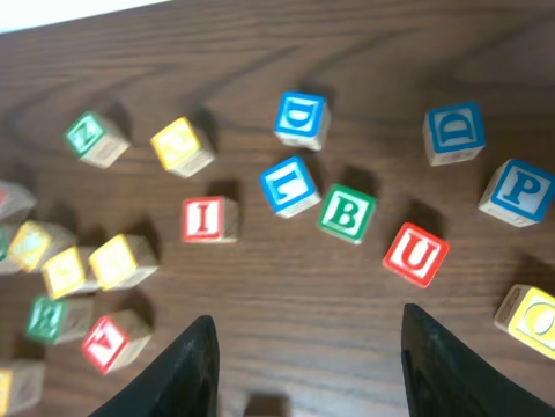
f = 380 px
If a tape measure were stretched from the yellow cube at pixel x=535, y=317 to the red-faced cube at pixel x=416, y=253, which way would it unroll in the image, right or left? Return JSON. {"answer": "left"}
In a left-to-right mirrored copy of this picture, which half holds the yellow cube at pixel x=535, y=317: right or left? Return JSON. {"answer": "left"}
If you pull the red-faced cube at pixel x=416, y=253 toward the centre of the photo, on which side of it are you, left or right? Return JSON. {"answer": "left"}
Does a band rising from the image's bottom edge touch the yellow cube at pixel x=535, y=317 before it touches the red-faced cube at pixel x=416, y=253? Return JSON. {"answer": "yes"}
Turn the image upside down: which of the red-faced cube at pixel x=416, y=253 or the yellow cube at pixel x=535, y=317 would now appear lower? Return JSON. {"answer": "the red-faced cube"}
